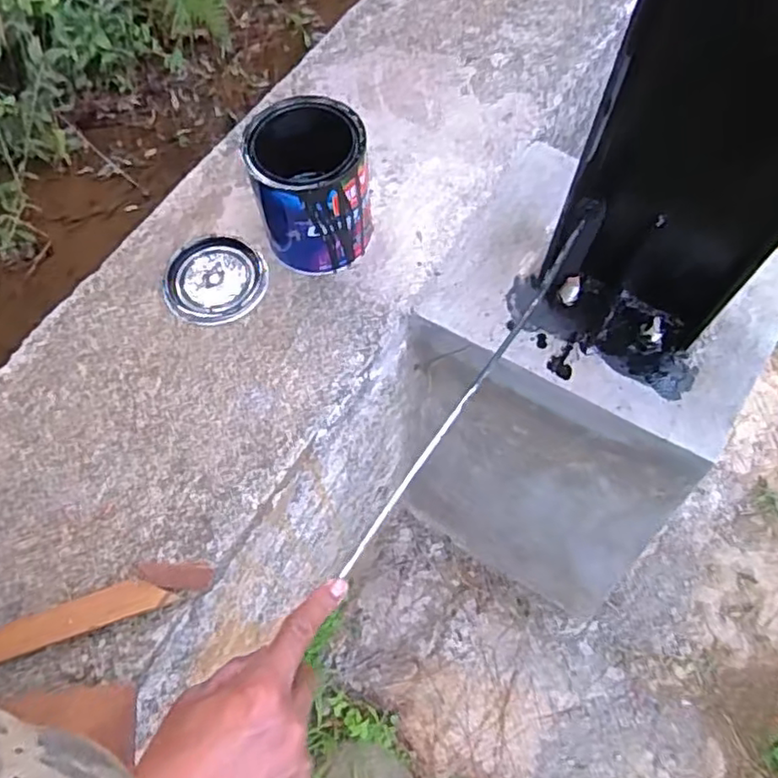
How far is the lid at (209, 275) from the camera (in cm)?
65.1
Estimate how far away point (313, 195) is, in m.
0.57
